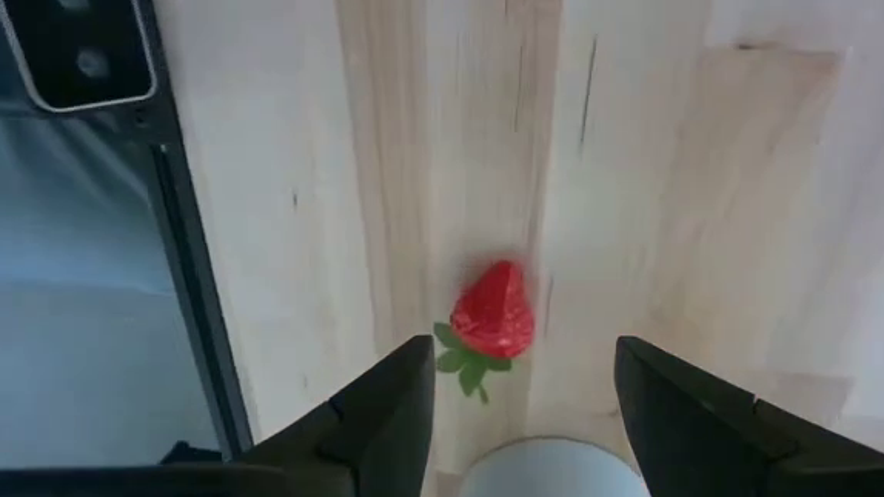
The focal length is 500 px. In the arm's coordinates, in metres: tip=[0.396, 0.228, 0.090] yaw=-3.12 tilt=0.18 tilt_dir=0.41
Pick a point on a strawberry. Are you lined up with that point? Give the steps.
Strawberry: pixel (493, 311)
Where the gripper would land: (561, 224)
Offset right in the picture ~ -0.022 m
Offset up in the picture ~ -0.028 m
Picture right, in the arm's axes = (cos(yaw), sin(yaw)) = (cos(-3.12), sin(-3.12)) = (-1.000, -0.022)
Picture up, in the arm's axes = (-sin(yaw), cos(yaw)) = (0.022, -1.000)
Move = offset right * picture right + offset up * picture up = -0.022 * (-1.000, -0.022) + (-0.028) * (0.022, -1.000) = (0.021, 0.028) m
Target = tip + move = (0.396, 0.228) + (0.021, 0.028) = (0.417, 0.256) m
Distance to move = sqrt(0.021**2 + 0.028**2) = 0.035 m
Lined up (within 0.02 m)? 0.035 >= 0.02, so no
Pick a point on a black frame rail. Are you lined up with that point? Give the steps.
Black frame rail: pixel (194, 274)
Where the gripper would land: (561, 224)
Offset right in the picture ~ -0.157 m
Offset up in the picture ~ -0.030 m
Picture right, in the arm's axes = (cos(yaw), sin(yaw)) = (cos(-3.12), sin(-3.12)) = (-1.000, -0.022)
Picture up, in the arm's axes = (-sin(yaw), cos(yaw)) = (0.022, -1.000)
Move = offset right * picture right + offset up * picture up = -0.157 * (-1.000, -0.022) + (-0.030) * (0.022, -1.000) = (0.156, 0.033) m
Target = tip + move = (0.396, 0.228) + (0.156, 0.033) = (0.552, 0.261) m
Distance to move = sqrt(0.156**2 + 0.033**2) = 0.159 m
Lined up (within 0.02 m)? 0.159 >= 0.02, so no
